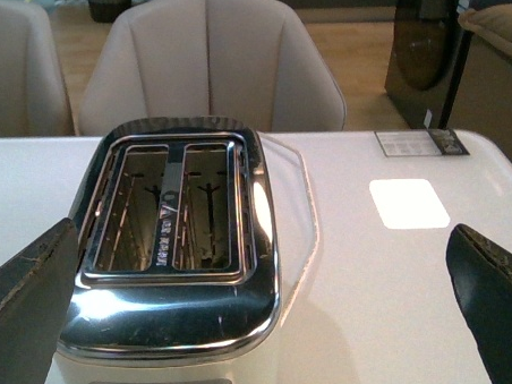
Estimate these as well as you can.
Quick one: fingertip distance to the toaster @ column 167, row 266? (in centimeters) A rough figure will do. Answer in a sentence. The toaster @ column 167, row 266 lies roughly 21cm from the fingertips.
